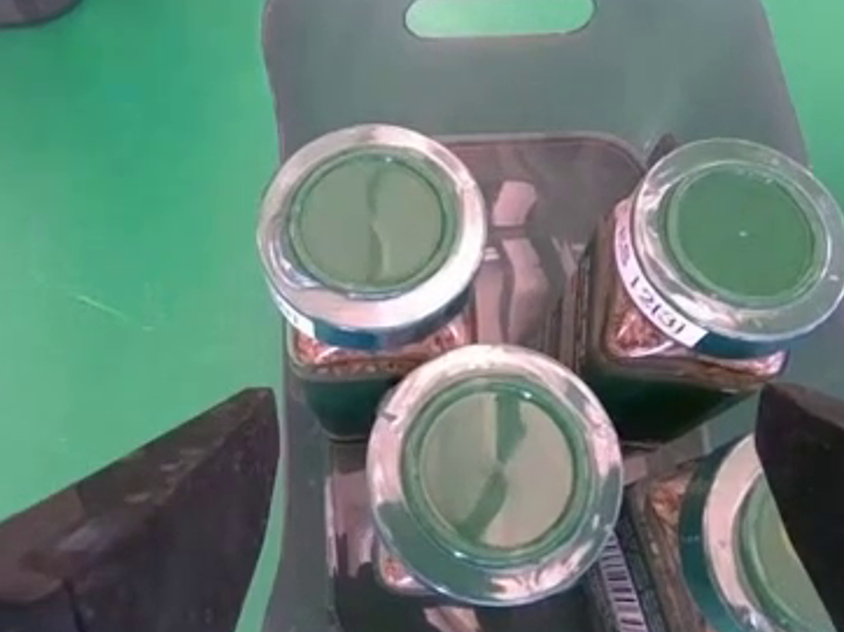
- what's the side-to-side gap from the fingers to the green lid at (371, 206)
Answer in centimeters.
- It comes to 2.3 cm to the left.
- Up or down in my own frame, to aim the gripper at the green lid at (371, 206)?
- Shift up.
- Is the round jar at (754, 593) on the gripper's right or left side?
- Right.
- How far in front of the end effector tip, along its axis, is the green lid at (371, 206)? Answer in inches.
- It's 1.9 in.
